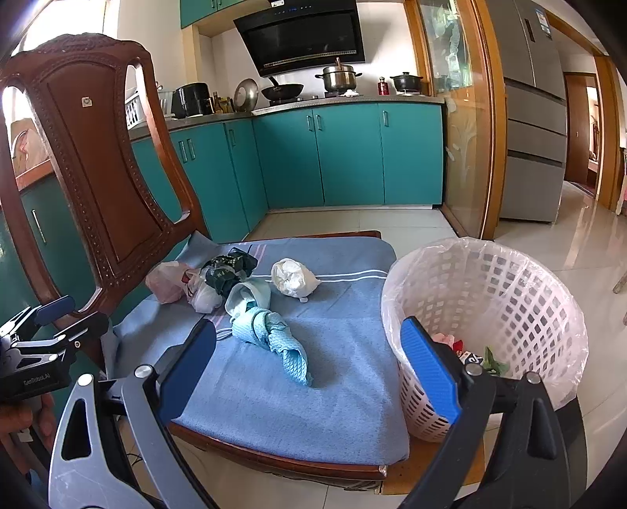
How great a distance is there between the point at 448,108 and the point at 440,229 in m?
0.79

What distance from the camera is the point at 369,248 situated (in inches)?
16.52

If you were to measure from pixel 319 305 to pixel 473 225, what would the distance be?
1.11 m

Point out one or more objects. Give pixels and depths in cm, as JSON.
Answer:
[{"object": "crumpled bags", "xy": [292, 278], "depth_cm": 33.0}, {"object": "basket", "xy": [510, 282], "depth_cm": 28.5}]

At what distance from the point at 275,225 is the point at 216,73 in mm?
1555

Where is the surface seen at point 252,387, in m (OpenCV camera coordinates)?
(-0.062, 0.143, 0.226)

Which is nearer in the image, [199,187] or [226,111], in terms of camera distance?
[199,187]

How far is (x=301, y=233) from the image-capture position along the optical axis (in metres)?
1.50

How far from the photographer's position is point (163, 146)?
419mm

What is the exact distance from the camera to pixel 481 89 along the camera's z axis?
0.66 m

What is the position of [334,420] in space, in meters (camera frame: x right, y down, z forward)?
(0.022, 0.152, 0.182)

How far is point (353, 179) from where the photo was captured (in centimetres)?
155.7

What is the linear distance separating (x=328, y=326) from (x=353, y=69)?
1820 millimetres

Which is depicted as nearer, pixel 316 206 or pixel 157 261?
pixel 157 261

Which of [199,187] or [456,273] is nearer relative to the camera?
[456,273]

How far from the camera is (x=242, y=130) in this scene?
1332 millimetres

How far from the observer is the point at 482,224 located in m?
0.91

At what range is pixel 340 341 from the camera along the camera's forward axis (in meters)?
0.27
